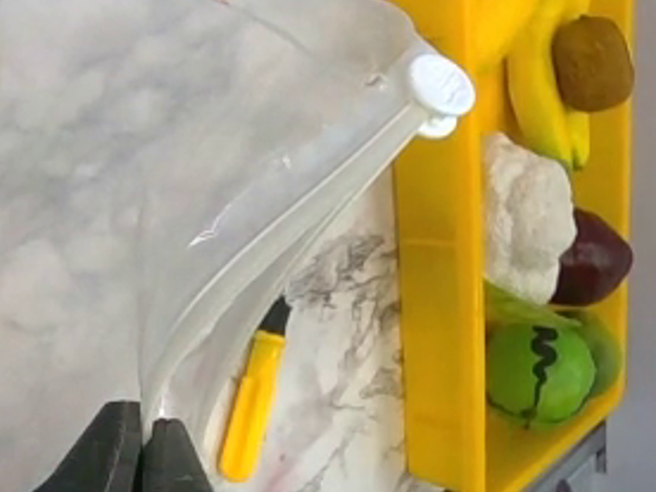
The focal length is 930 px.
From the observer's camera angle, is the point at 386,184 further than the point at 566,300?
No

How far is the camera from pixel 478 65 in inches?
22.96

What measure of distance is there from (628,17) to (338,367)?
1.167ft

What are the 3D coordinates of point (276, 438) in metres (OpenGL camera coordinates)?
(-0.030, -0.111, -0.533)

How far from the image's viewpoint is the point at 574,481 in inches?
34.81

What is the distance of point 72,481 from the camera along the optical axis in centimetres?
10.3

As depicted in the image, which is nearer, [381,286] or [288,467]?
[288,467]

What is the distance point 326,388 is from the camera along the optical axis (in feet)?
1.866

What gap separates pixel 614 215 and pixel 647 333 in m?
0.167

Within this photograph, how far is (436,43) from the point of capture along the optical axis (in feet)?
1.859

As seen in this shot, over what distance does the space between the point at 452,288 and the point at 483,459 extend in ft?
0.385

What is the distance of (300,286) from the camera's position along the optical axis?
54.1cm

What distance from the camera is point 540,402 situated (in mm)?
677

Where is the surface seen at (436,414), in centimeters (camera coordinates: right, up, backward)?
(7.1, -11.4, -63.8)

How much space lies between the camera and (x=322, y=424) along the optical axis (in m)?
0.569

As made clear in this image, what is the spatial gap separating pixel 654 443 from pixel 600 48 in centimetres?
40.2

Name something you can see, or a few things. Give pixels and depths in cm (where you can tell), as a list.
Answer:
- cauliflower (521, 205): 59.5 cm
- zipper (291, 229)
- white slider (438, 91)

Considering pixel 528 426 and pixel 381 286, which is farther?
pixel 528 426
